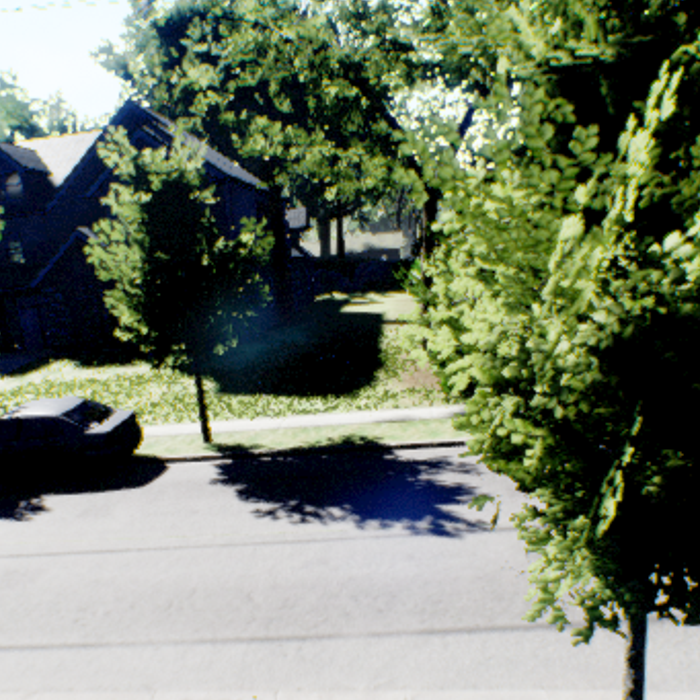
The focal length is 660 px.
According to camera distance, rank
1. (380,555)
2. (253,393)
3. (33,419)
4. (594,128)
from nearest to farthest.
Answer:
(594,128)
(380,555)
(33,419)
(253,393)

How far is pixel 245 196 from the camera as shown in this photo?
1239 inches

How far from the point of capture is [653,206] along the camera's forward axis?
393 centimetres

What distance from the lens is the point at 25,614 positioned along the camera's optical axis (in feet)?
27.5

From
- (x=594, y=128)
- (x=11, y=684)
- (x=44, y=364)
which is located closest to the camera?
(x=594, y=128)

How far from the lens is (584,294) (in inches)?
121

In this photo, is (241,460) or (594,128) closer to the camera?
(594,128)

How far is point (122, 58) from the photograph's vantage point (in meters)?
75.7

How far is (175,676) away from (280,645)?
123 cm

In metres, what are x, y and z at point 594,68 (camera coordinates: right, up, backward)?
(1.38, 1.57, -4.06)

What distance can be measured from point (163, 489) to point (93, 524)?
1.88 meters

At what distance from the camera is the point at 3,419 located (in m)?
14.3

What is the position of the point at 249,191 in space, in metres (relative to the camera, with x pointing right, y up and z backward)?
(-4.96, 7.37, -32.46)

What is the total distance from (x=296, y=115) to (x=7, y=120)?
37.8 metres

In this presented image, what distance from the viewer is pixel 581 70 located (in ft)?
12.9

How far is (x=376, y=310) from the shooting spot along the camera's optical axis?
39.5m

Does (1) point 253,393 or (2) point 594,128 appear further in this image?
(1) point 253,393

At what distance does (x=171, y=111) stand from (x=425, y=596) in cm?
7080

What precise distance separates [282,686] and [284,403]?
45.2ft

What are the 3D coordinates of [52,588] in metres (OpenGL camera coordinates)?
(-4.41, -3.54, -9.10)

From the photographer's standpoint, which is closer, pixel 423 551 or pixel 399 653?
pixel 399 653

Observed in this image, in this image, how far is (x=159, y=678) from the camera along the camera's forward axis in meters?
6.81

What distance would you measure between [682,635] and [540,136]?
6.49 metres
